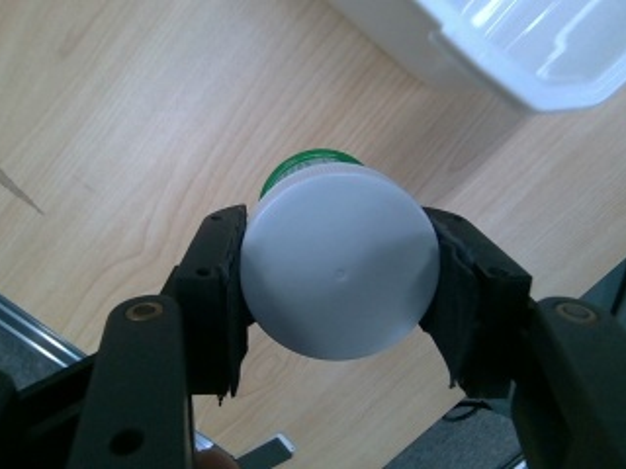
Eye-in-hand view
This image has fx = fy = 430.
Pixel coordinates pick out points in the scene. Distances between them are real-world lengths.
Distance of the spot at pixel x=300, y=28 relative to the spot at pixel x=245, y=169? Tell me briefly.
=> Approximately 8.7 cm.
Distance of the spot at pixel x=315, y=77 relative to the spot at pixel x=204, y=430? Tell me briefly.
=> Approximately 26.4 cm.
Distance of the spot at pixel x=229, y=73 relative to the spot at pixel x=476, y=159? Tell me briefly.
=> Approximately 15.6 cm.
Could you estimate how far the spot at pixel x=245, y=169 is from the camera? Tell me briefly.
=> 26.2 cm from the camera.
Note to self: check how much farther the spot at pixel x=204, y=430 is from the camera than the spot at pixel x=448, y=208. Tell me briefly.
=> Around 4.5 cm, I think.
